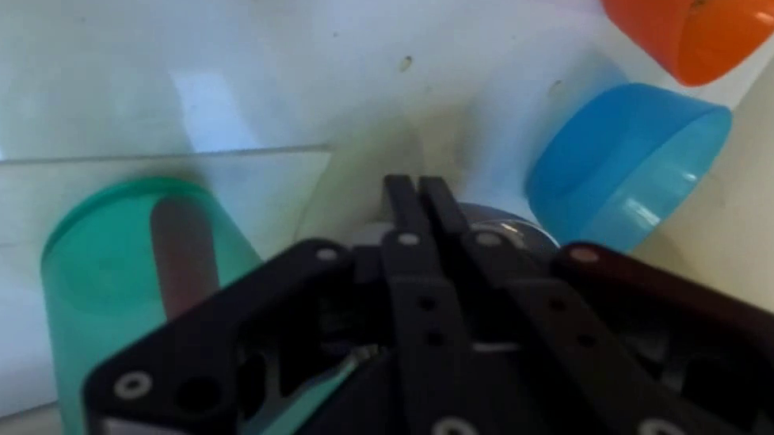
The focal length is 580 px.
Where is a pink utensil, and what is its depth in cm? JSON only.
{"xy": [184, 253], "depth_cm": 17.6}
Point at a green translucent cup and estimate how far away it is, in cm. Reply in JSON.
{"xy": [96, 296], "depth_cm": 16.6}
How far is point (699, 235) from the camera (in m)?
0.561
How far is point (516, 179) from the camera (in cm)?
33.0
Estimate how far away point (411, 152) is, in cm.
26.1
